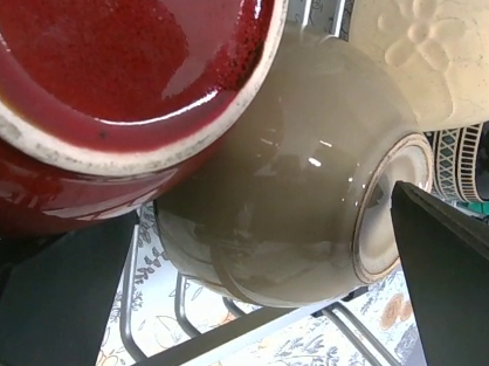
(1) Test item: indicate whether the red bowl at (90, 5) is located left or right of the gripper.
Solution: left
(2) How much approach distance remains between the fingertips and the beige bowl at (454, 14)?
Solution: 0.076 m
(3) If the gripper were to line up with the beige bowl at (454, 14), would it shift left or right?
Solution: right
